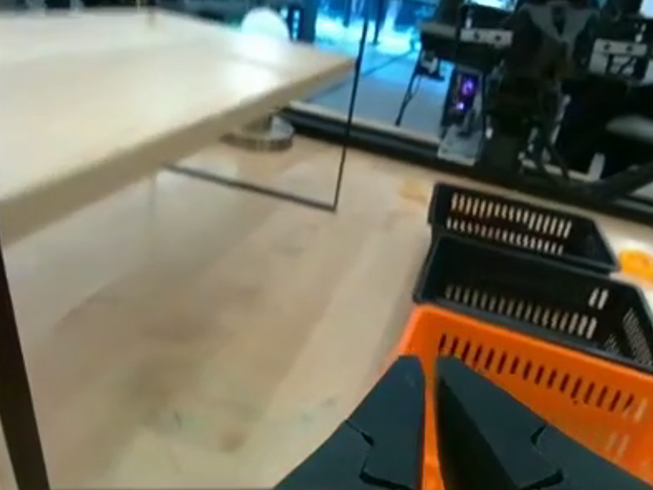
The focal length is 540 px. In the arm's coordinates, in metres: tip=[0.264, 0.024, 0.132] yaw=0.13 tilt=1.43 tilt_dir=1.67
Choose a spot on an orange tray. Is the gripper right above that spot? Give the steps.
Orange tray: at (627, 413)
Going straight down, the gripper lands: below the image
Error right in the image: about 0.147 m
Error up in the image: about 0.133 m
Image right, in the arm's axes = (cos(yaw), sin(yaw)) = (cos(0.13), sin(0.13)) = (0.992, 0.130)
Image up, in the arm's axes = (-sin(yaw), cos(yaw)) = (-0.130, 0.992)
Move = error right * image right + error up * image up = 0.147 * (0.992, 0.130) + 0.133 * (-0.130, 0.992) = (0.129, 0.151) m
New position = tip + move = (0.264, 0.024) + (0.129, 0.151) = (0.393, 0.175) m
Length of the move = sqrt(0.129^2 + 0.151^2) = 0.199 m
Lined up (within 0.02 m)? 0.199 >= 0.02, so no
